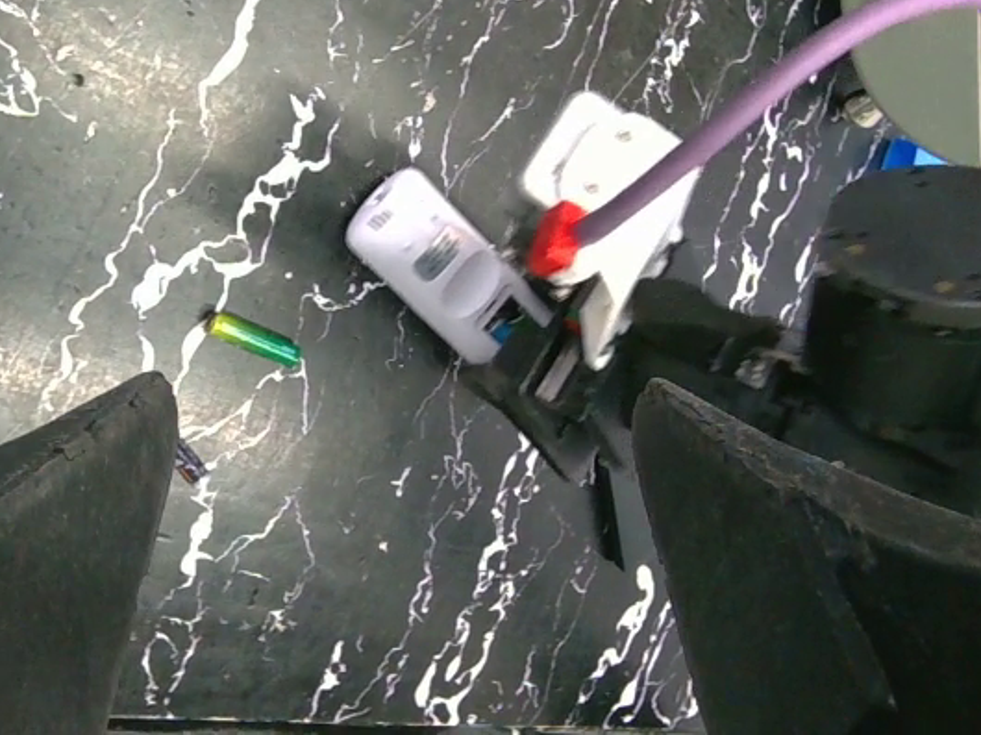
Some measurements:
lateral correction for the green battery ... left
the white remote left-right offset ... right: 0.1 inches
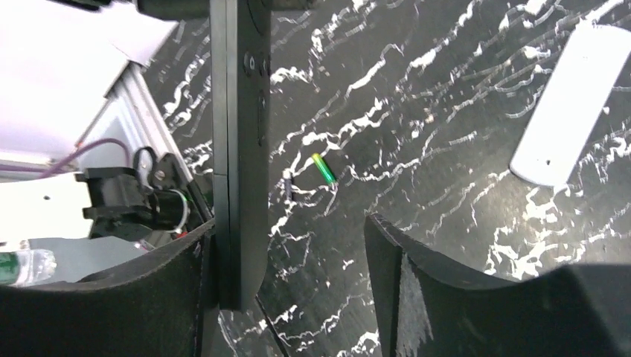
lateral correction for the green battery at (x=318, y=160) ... right
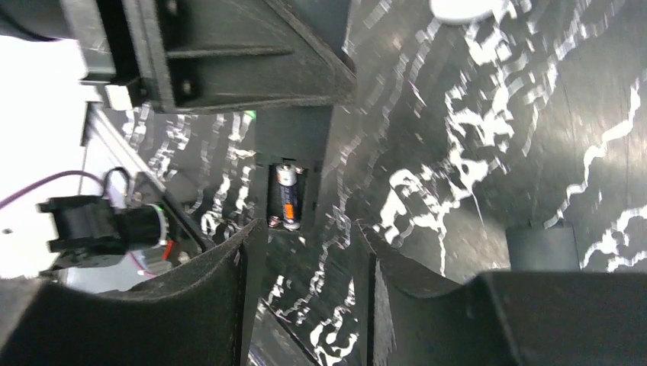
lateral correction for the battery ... left
